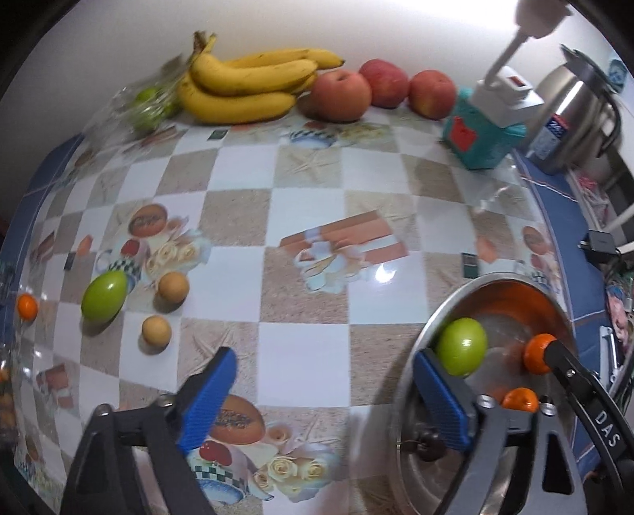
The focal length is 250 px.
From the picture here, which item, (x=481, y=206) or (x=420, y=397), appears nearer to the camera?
(x=420, y=397)

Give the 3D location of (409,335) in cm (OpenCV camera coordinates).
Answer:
(7.2, 5.9, 17.4)

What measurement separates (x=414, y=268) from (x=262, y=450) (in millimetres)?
187

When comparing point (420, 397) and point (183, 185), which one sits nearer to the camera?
point (420, 397)

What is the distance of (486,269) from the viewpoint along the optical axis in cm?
19.8

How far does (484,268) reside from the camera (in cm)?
19.8

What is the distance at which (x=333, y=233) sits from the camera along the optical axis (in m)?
0.207

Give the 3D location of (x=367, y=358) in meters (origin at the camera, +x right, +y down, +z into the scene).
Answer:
(0.037, 0.073, 0.167)

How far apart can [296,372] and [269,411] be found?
0.117 feet

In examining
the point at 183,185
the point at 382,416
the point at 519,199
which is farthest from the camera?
the point at 519,199

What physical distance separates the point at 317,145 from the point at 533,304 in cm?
27.7

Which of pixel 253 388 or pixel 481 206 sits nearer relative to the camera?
pixel 253 388

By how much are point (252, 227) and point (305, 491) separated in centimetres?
22.0

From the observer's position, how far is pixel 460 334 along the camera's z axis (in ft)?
0.470

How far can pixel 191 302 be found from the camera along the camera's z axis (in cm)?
17.9

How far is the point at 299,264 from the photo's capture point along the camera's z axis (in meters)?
0.195

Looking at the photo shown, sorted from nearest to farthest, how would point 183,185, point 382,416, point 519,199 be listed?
point 382,416
point 183,185
point 519,199

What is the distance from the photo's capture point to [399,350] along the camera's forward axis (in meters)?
0.170

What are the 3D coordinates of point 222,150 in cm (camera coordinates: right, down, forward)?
(-10.5, -12.1, 24.5)

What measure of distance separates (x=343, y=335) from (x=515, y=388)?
0.182 meters

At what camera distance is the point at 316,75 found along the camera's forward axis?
0.256 metres

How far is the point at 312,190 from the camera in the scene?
8.84 inches

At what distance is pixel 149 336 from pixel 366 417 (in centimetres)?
17.1
